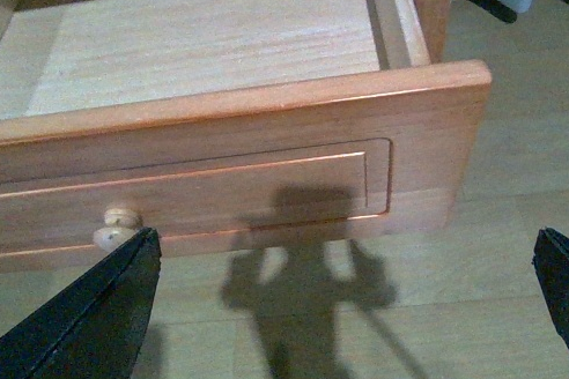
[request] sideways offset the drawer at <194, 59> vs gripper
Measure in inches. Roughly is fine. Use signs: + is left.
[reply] +4
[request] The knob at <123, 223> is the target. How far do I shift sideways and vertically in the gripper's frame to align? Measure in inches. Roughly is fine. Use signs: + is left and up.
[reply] (+4, -4)
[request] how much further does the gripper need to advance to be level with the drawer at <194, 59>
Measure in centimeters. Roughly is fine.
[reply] 28
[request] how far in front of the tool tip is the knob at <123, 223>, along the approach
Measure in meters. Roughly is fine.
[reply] 0.13
